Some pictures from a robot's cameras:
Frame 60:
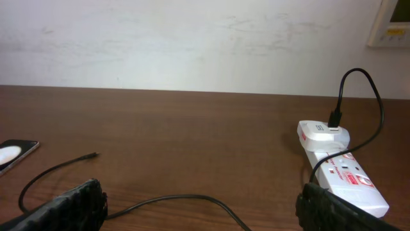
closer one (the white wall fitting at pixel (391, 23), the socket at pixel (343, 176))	the socket
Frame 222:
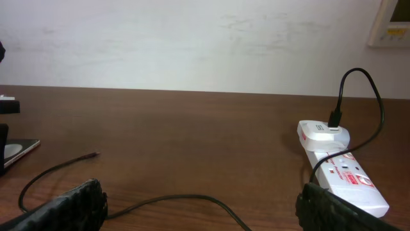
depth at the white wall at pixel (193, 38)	57 cm
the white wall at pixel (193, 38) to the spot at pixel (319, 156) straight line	42 cm
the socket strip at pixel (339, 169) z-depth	30 cm
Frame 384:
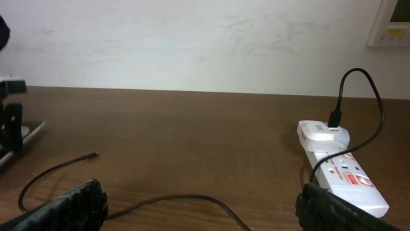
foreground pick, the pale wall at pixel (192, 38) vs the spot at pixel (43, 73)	the pale wall at pixel (192, 38)
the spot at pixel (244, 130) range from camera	45 cm
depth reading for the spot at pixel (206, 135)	43 cm
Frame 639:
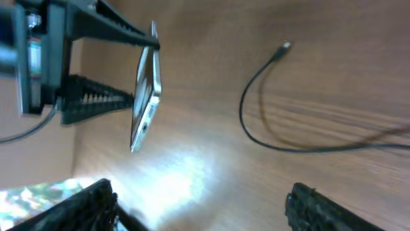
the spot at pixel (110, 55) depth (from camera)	64 cm
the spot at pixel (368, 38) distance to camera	22 cm
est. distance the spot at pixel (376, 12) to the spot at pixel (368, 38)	3 cm
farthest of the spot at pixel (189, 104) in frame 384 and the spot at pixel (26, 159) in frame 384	the spot at pixel (189, 104) in frame 384
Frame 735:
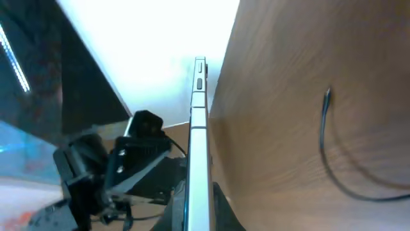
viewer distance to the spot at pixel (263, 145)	51 cm
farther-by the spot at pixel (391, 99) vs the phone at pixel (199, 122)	10 cm
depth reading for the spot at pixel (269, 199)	52 cm
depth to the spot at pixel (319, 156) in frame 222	33 cm
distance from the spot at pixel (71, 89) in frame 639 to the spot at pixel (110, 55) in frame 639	48 cm
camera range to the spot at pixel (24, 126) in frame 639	69 cm
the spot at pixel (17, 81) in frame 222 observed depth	70 cm
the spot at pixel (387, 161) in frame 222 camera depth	36 cm
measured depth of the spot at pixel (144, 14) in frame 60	55 cm
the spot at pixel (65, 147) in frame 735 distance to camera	32 cm
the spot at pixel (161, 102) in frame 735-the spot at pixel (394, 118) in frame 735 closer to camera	the spot at pixel (394, 118) in frame 735
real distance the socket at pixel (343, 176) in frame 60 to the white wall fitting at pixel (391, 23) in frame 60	44 cm
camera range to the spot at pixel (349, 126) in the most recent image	25 cm
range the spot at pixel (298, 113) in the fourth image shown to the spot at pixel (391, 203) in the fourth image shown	13 cm
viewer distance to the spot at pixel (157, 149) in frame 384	39 cm
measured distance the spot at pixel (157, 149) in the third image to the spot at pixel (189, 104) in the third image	20 cm
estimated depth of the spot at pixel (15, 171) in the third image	34 cm
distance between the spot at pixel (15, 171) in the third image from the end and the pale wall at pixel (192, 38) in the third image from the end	47 cm
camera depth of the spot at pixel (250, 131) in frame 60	44 cm
